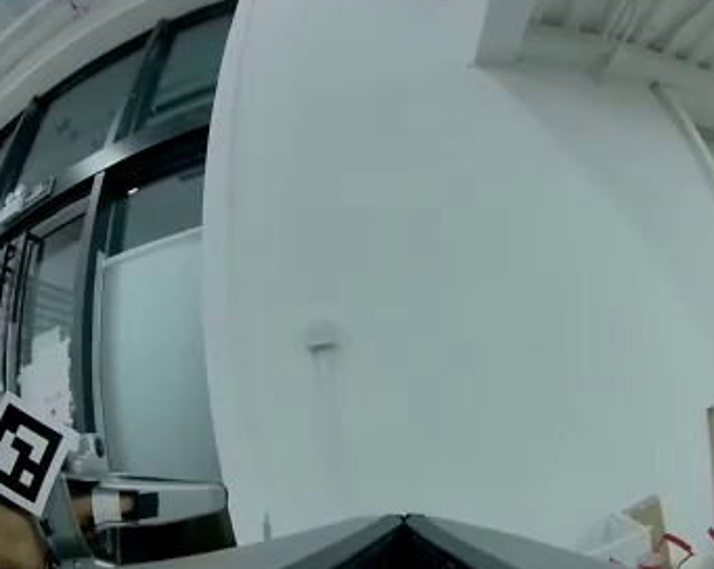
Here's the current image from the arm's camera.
Along the camera's viewing axis, the spot at (x=409, y=392) is 85.0 centimetres out.
From the viewpoint of this photo, the spot at (x=195, y=153) is 179.6 centimetres away.
The spot at (x=174, y=141) has a depth from the camera of 174.4 centimetres.
The spot at (x=493, y=183) has a depth from the camera of 107.9 centimetres.
In camera coordinates, the spot at (x=486, y=218) has a depth of 102.7 centimetres.
